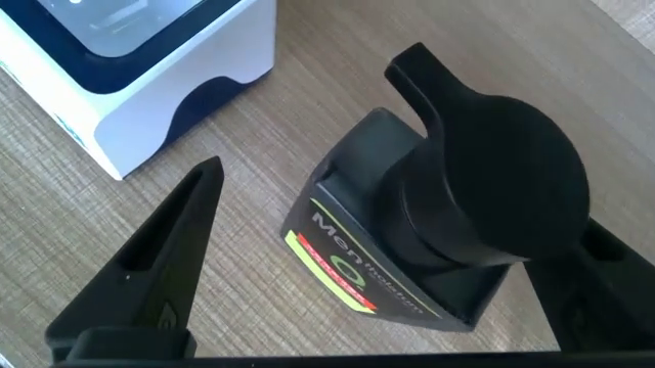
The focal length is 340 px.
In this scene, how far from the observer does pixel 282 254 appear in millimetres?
160

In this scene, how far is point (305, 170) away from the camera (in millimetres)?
170

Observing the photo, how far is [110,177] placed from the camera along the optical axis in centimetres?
14.9

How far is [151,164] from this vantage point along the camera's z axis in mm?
153
